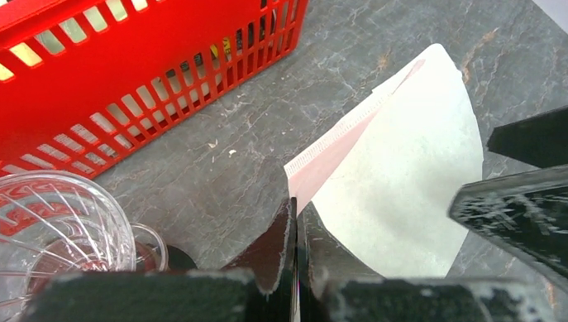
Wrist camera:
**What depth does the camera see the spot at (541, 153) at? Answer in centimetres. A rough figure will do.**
18 centimetres.

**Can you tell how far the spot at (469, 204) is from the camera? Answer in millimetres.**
118 millimetres.

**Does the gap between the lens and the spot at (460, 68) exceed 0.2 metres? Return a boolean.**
True

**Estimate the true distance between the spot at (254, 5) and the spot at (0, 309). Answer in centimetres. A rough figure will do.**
29 centimetres.

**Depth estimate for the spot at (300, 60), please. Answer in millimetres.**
469 millimetres.

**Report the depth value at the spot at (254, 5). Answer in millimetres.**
332 millimetres.

